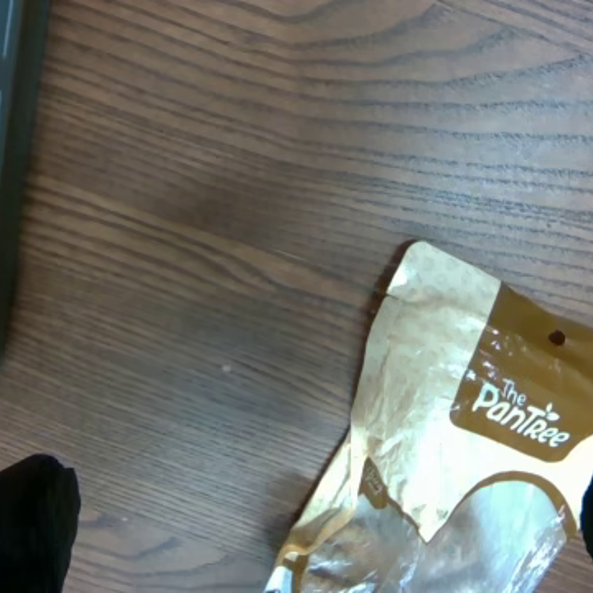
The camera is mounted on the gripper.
> How far in front of the end effector tip, along its axis, is the tan-and-brown paper pouch? Roughly is fine.
11 centimetres
> Does the tan-and-brown paper pouch sit on the left-hand side of the gripper in this picture? Return a boolean.
False
